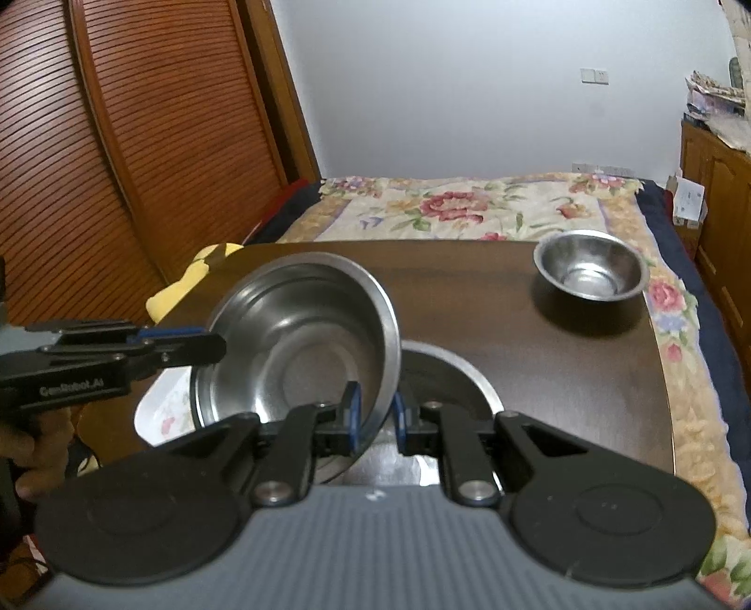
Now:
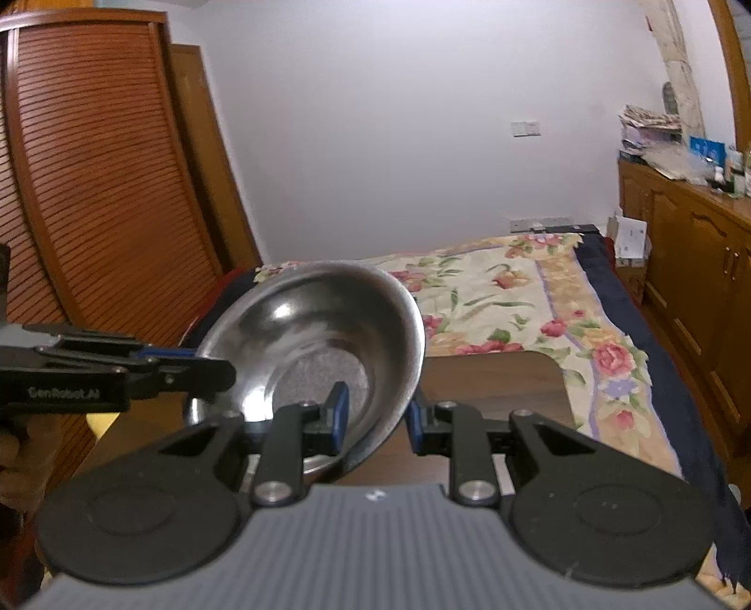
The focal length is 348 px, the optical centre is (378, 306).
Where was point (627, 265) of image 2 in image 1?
[682, 225]
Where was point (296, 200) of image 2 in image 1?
[361, 121]
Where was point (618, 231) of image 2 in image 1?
[677, 190]
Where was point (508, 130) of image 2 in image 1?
[577, 75]
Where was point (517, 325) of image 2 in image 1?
hidden
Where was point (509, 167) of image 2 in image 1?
[576, 110]
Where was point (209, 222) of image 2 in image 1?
[277, 132]
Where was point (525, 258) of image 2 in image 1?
[588, 195]
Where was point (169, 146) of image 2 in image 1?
[239, 59]
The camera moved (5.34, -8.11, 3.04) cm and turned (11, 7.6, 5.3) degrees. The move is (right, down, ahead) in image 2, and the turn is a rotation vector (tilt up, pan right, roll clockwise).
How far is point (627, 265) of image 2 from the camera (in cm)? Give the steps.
Match in image 1: (682, 225)
Lens distortion: too large to triangulate
Depth by eye ≈ 150.3 cm
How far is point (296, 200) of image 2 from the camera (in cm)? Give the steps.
Match in image 1: (361, 121)
Lens distortion: too large to triangulate
Depth by eye ≈ 226.0 cm
